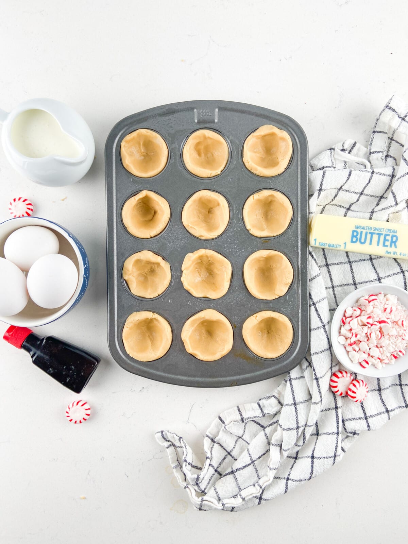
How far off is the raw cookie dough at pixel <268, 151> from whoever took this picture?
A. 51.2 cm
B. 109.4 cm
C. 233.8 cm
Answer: A
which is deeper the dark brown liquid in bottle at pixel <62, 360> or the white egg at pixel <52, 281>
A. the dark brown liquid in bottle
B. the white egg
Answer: A
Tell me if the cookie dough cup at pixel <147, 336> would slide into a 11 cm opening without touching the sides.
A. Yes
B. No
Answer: A
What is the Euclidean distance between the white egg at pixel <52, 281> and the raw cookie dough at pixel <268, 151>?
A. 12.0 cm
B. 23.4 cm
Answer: B
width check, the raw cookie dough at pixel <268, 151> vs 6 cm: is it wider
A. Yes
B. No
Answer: B
